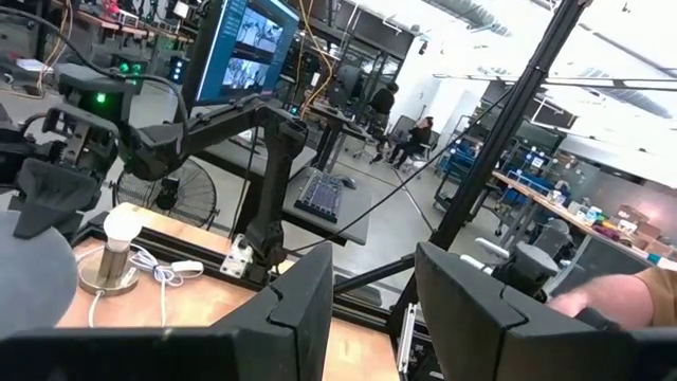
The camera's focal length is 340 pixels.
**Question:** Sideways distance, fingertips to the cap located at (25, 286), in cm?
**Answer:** 28.7 to the left

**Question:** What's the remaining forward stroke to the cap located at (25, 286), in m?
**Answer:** 0.155

